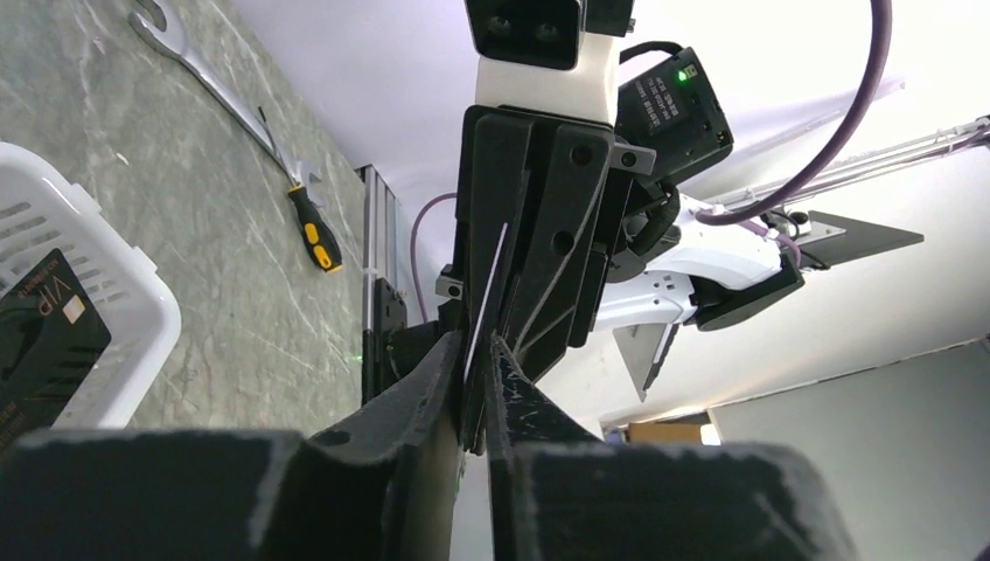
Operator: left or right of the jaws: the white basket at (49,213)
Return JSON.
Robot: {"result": "left"}
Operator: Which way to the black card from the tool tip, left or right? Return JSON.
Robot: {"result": "left"}
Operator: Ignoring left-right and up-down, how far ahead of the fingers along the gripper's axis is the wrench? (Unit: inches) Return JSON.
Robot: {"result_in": 11.3}
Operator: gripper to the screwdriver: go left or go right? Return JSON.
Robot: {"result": "left"}
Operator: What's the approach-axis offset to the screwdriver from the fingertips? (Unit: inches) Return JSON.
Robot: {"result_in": 9.7}
